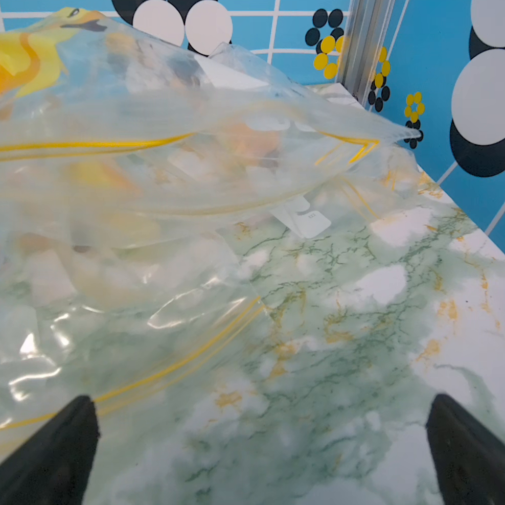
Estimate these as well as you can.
Is the gap between the fingertips and the ziploc bag @ column 126, row 333 smaller than 2 in? (Y/N) N
